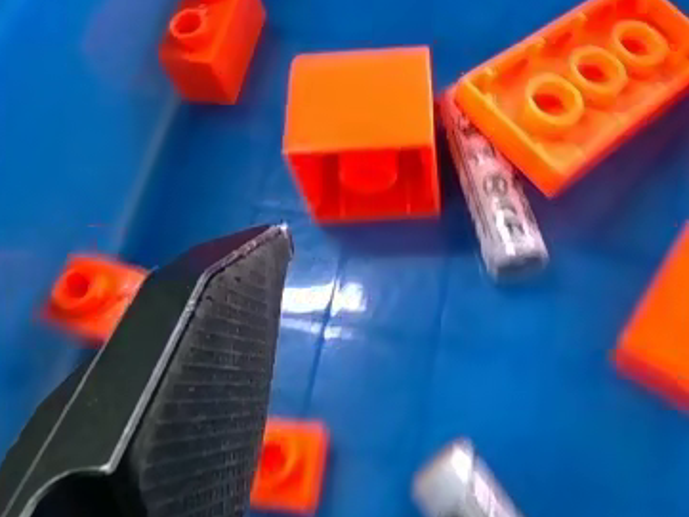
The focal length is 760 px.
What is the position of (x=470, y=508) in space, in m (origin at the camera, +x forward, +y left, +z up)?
(0.146, -0.024, -0.048)

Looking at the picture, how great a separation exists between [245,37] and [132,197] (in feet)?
0.177

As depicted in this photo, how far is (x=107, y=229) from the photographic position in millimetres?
192

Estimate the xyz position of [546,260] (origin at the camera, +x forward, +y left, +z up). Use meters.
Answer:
(0.173, -0.047, 0.000)

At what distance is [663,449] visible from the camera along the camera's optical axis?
15.2cm

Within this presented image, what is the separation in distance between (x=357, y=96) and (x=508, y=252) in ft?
0.160

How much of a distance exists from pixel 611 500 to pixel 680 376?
0.094ft

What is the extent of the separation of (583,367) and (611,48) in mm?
77

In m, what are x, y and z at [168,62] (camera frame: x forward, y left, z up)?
(0.199, 0.046, 0.052)

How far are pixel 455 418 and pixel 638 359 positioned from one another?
4.1cm

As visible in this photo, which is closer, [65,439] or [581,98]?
[65,439]

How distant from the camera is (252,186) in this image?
0.198 m

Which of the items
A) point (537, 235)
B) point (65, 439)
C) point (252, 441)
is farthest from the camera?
point (537, 235)

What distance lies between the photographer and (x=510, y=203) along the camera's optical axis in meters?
0.170

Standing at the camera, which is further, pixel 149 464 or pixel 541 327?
pixel 541 327

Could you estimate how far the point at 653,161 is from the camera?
0.178 m

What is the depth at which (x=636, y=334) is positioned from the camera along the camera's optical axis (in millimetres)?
152

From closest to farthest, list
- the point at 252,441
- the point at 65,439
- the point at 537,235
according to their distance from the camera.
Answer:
the point at 65,439 → the point at 252,441 → the point at 537,235

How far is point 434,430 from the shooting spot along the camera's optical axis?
0.165 metres

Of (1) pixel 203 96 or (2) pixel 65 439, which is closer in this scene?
(2) pixel 65 439

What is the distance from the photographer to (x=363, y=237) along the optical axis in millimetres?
186

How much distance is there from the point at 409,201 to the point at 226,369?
10.8cm

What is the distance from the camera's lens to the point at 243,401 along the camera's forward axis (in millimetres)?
85
